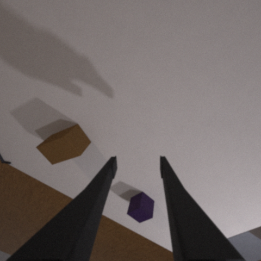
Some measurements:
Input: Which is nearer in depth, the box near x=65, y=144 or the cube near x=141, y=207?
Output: the box
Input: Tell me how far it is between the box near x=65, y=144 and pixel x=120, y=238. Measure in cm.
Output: 230.6 centimetres
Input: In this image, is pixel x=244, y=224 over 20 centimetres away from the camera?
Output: yep
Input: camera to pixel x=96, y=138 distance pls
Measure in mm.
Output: 349 millimetres
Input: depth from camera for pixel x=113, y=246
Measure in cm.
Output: 225.7 centimetres
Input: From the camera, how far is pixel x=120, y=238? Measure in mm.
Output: 2096 millimetres
